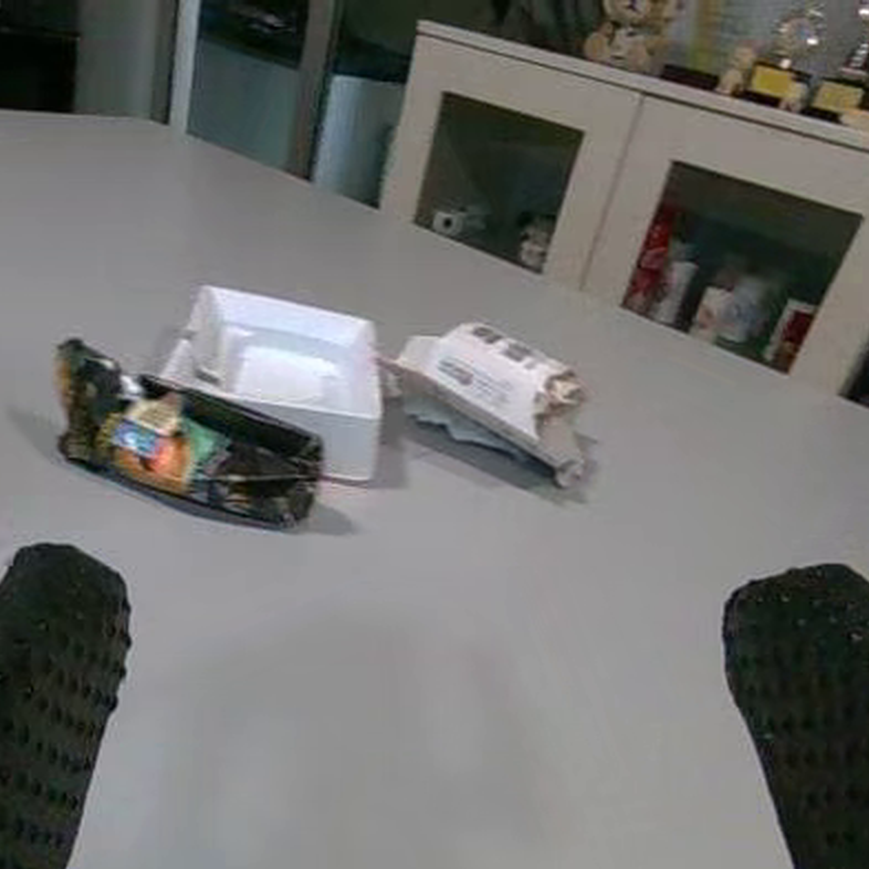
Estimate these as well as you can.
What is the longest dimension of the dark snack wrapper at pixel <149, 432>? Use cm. 11.2
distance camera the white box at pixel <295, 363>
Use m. 0.511
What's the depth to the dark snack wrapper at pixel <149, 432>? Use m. 0.356
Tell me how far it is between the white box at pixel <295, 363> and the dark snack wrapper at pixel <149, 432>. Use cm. 17.2
